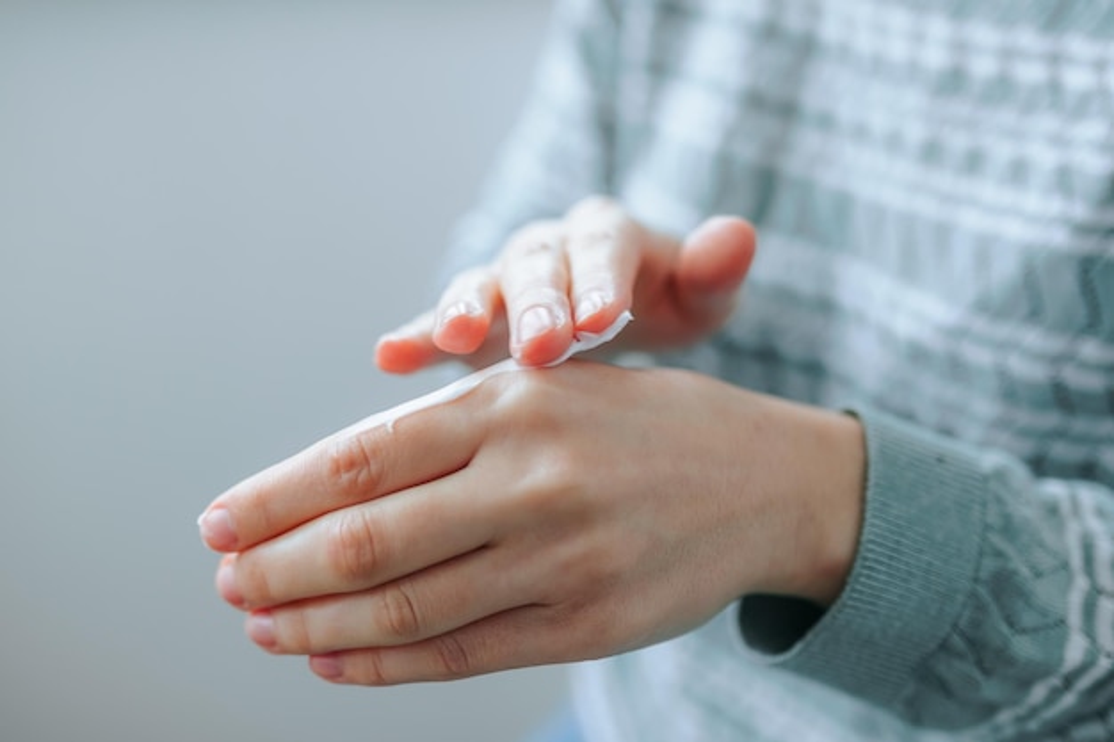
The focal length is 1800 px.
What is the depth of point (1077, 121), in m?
0.568
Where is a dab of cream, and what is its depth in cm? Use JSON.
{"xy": [483, 376], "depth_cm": 49.7}
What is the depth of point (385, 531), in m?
0.471
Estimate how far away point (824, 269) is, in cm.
63.9
